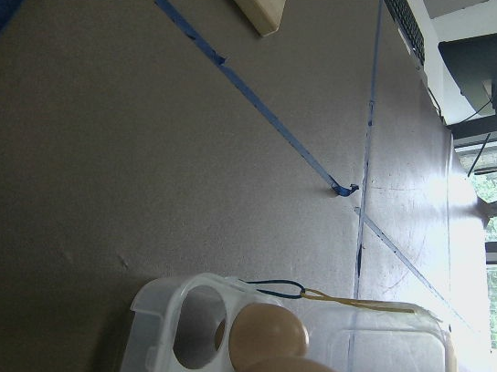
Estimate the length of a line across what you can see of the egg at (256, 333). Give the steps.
Actual span ≈ 4.4 cm
Edge pixels: (229, 340), (302, 323)
Span in the image = √((302 − 229)² + (340 − 323)²) = 75 px
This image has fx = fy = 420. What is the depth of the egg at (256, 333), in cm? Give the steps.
Depth = focal length × actual span / span in the image = 420 × 4.4 / 75 = 24.6 cm
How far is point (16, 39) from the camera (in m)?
0.196
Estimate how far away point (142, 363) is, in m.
0.203
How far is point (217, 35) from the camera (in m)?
0.322
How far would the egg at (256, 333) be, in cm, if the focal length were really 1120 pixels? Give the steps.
Depth = focal length × actual span / span in the image = 1120 × 4.4 / 75 = 65.7 cm
